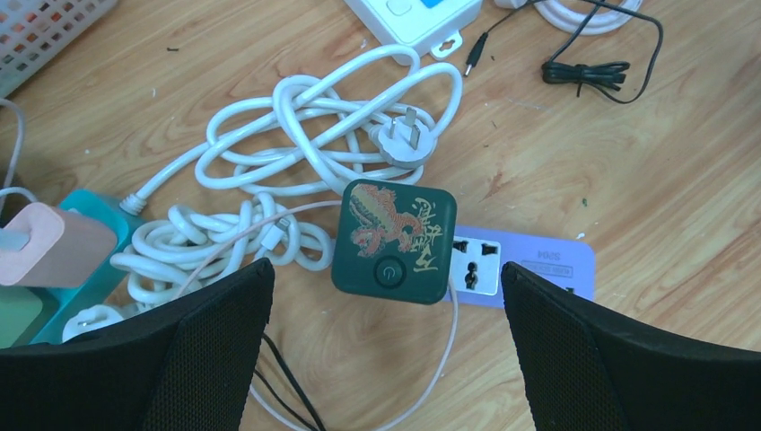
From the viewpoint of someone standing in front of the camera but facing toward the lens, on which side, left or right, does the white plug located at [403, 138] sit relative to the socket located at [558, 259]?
right
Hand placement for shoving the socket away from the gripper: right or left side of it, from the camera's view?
left
